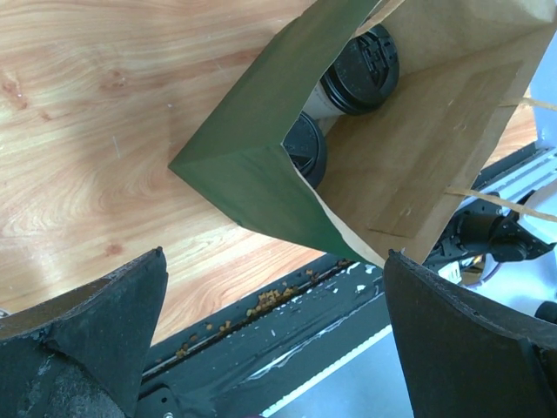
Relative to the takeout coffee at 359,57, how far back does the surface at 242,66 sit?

about 9.9 cm

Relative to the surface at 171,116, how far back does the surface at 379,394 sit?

about 16.8 cm

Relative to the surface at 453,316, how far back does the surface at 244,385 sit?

about 37.2 cm

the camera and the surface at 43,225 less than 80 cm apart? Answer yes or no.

yes

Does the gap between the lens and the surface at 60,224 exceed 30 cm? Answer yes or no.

yes

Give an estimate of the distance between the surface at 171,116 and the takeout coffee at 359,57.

about 20.3 cm

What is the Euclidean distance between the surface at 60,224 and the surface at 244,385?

about 28.3 cm

